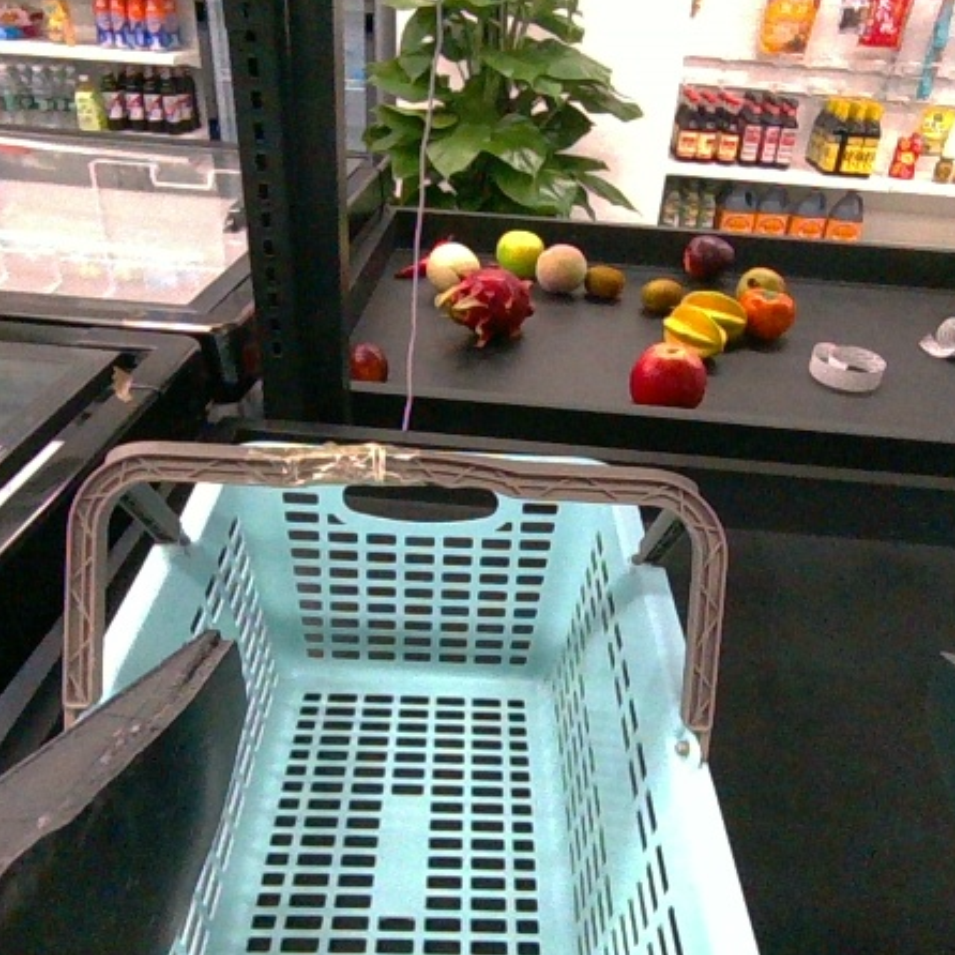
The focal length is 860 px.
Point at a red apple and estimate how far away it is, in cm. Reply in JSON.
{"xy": [667, 373], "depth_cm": 107.5}
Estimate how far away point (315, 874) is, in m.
0.537
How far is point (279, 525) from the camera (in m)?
0.609
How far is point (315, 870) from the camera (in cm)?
53.9
